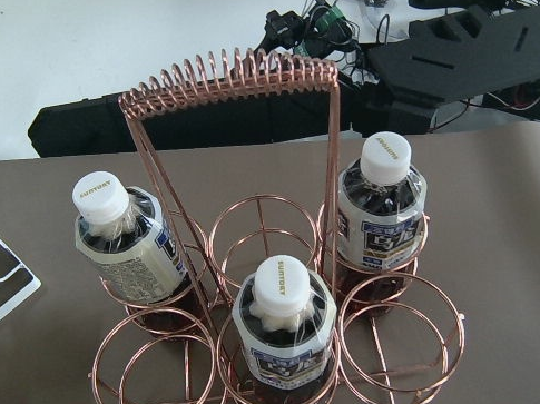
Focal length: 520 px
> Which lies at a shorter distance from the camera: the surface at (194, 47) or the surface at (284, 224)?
the surface at (284, 224)
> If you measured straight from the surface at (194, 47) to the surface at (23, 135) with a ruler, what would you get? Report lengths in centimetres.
about 30.1 cm
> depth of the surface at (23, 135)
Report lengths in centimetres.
about 78.7 cm
